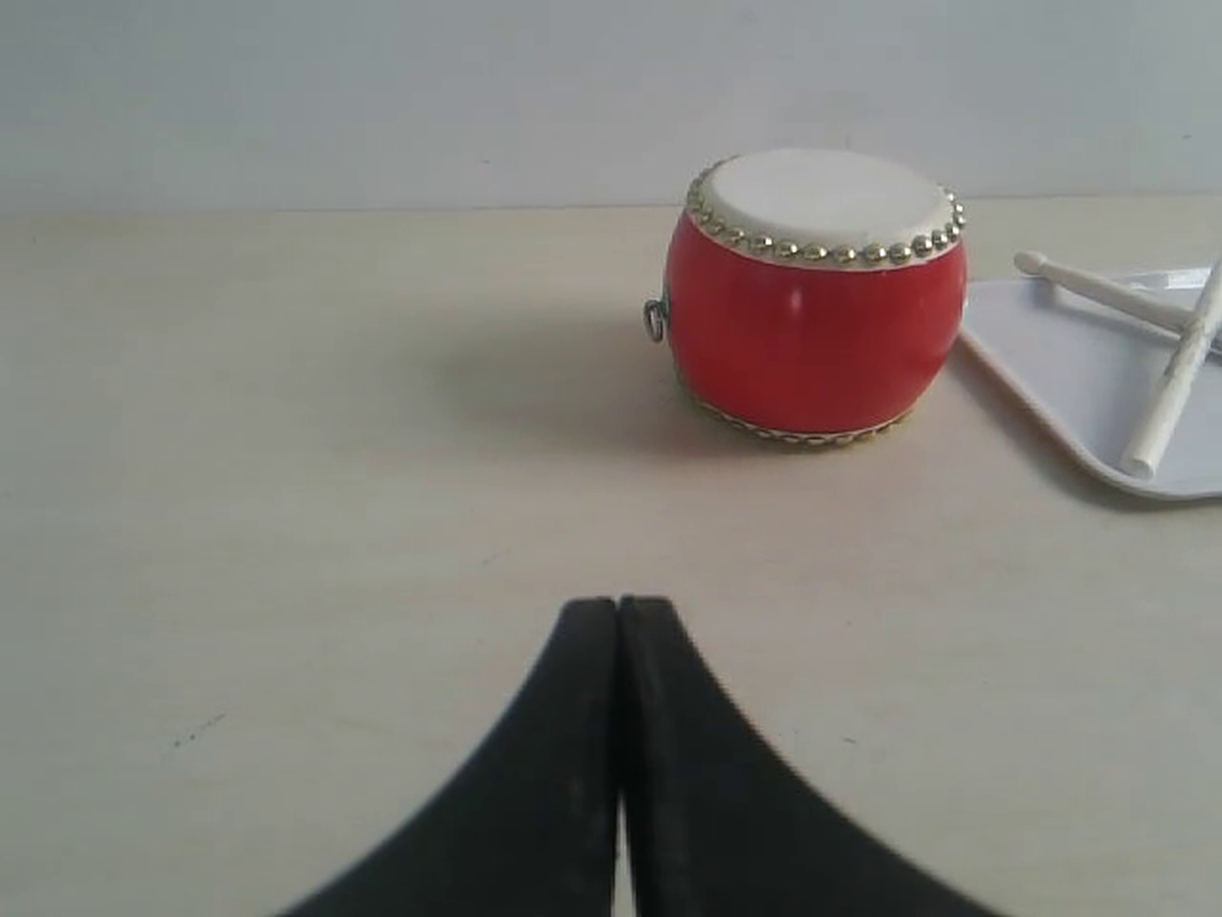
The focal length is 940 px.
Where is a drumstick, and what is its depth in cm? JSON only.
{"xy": [1173, 386], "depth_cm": 45.3}
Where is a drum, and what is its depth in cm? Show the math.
Location: (808, 314)
Edge pixels: (670, 239), (951, 344)
Size in the image = √((951 - 670)² + (344 - 239)²) = 300 px
Physical size ≈ 13.4 cm
Depth = focal length · physical size / size in the image = 940 · 13.4 / 300 = 42.0 cm
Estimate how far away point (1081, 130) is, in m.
0.670
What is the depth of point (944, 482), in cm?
41.8
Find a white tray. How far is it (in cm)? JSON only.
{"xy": [1075, 358], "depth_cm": 50.3}
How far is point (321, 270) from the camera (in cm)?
58.1
